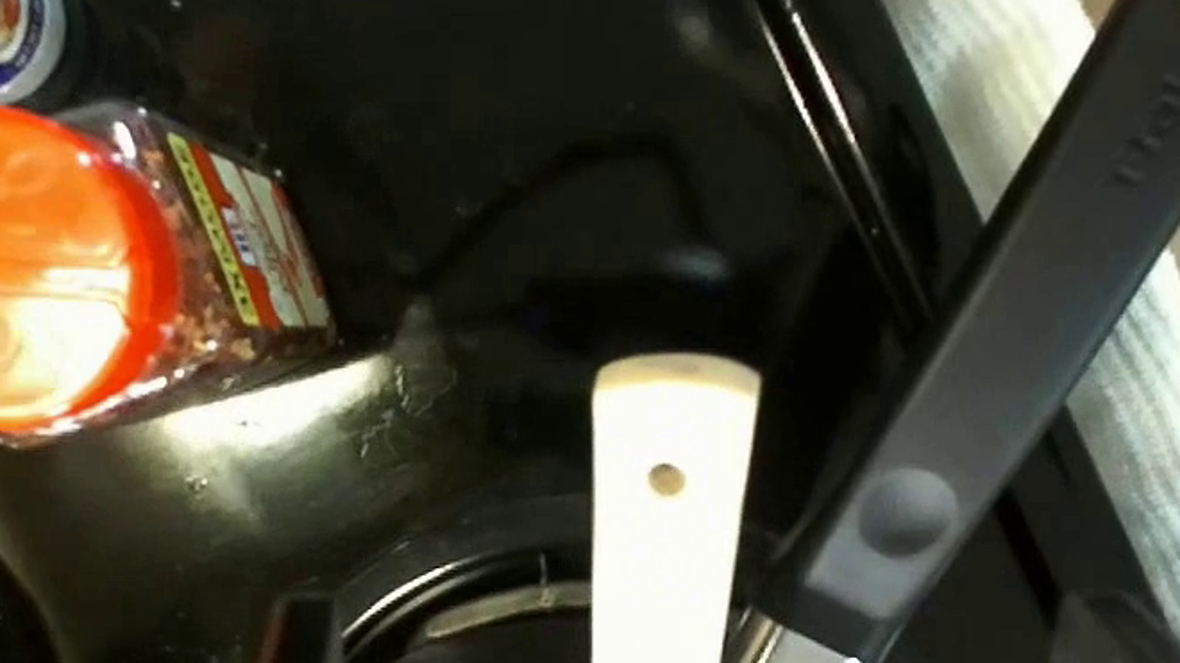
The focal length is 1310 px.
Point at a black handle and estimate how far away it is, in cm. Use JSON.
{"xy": [1161, 93], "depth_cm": 24.1}
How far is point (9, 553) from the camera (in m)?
0.409
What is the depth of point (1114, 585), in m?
0.357
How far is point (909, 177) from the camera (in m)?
0.346
